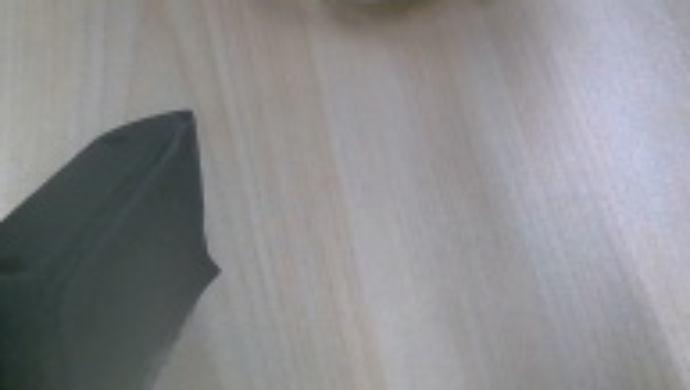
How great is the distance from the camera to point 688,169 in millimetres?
152

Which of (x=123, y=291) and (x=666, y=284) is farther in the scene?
(x=666, y=284)

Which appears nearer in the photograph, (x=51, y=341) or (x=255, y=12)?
(x=51, y=341)

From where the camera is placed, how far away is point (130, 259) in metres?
0.08

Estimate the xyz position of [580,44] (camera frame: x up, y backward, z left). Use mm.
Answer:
(34, -167, -53)

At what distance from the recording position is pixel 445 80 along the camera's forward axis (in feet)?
0.56

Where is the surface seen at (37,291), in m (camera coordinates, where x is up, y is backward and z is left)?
(-0.008, -0.068, 0.025)

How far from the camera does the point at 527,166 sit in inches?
6.27

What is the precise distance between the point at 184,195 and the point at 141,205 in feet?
0.04

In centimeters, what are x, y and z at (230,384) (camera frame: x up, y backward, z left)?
(-3.5, -15.4, 2.1)

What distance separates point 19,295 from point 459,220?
103 millimetres

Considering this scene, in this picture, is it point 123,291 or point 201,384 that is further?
point 201,384

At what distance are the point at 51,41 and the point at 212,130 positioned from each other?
50mm

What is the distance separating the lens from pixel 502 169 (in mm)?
160

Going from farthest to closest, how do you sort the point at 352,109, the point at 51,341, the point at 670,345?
the point at 352,109 > the point at 670,345 > the point at 51,341

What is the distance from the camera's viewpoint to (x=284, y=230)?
0.16 metres

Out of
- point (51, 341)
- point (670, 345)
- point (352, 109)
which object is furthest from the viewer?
point (352, 109)

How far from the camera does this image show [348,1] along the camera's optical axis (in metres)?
0.18

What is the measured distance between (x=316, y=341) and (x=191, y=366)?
24 mm

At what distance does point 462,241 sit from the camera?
0.512 ft

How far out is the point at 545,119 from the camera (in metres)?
0.16

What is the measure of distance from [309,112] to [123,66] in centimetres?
4.7

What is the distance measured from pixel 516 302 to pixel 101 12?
122mm
